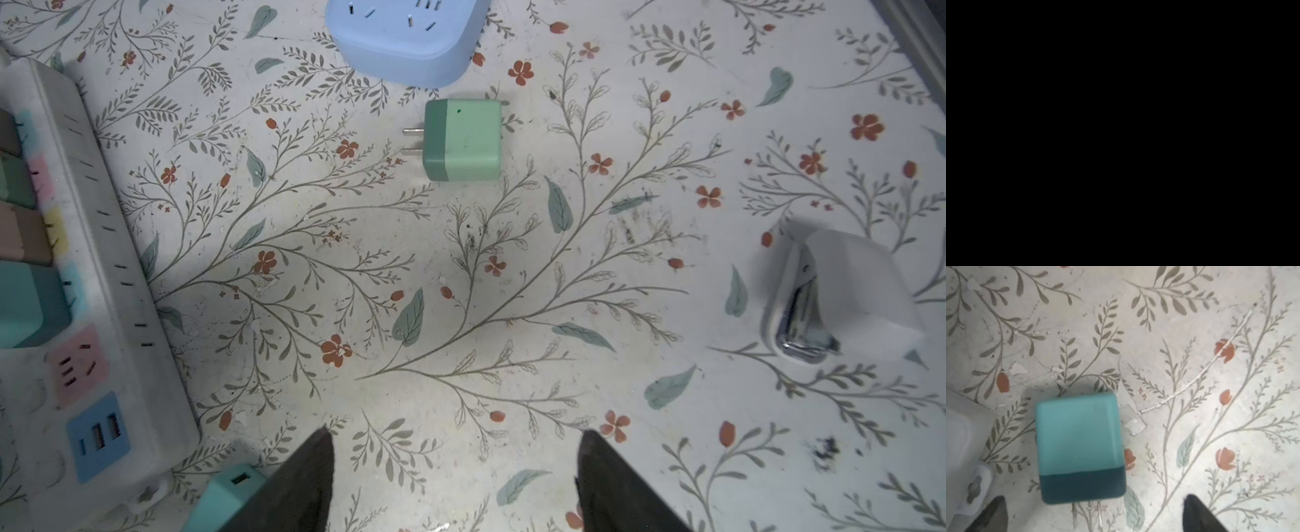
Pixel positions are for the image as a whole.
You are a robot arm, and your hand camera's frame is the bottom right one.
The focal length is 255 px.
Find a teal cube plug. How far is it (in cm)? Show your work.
Location: (1080, 448)
Opposite edges: (1037, 452), (1123, 444)
Size in the image = sqrt((1123 - 1037)**2 + (452 - 444)**2) = 86 px
Physical size ~ 4.0 cm
Distance from the camera = focal length * physical size / size in the image = 255 * 4.0 / 86 = 11.9 cm
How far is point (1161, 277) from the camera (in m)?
0.147
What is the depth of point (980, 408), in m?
0.137
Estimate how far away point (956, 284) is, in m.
0.148
